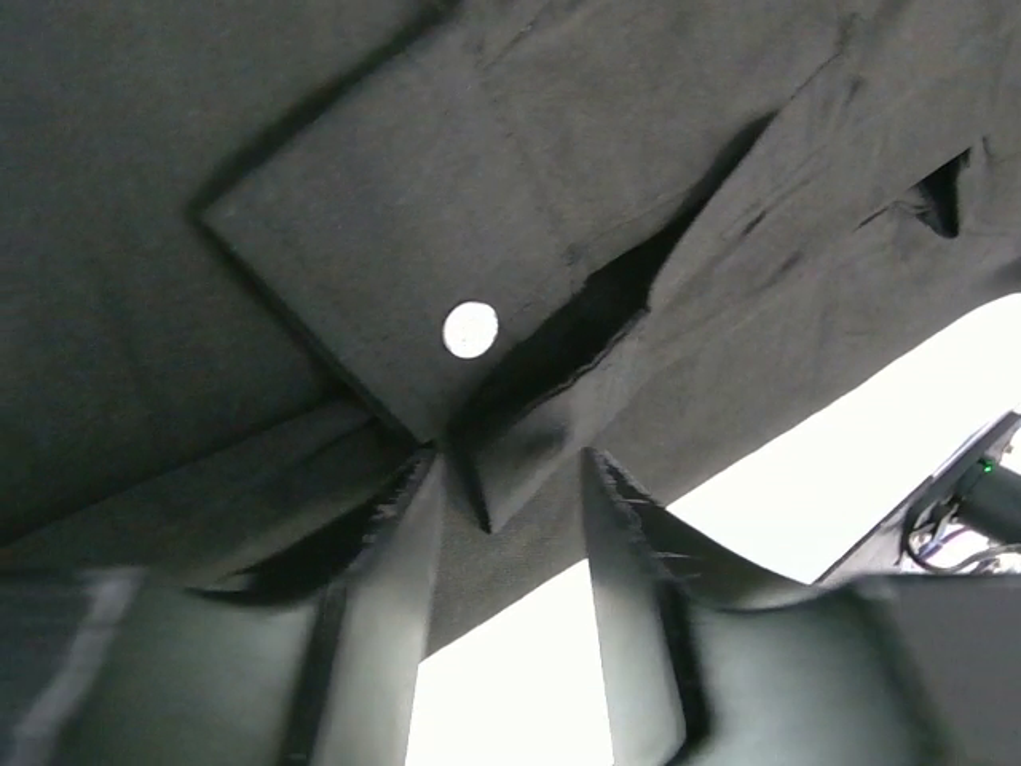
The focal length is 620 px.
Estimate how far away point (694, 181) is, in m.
0.15
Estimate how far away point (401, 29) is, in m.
0.10
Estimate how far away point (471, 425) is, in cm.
13.9
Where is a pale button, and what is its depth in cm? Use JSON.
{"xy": [469, 329], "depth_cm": 12.8}
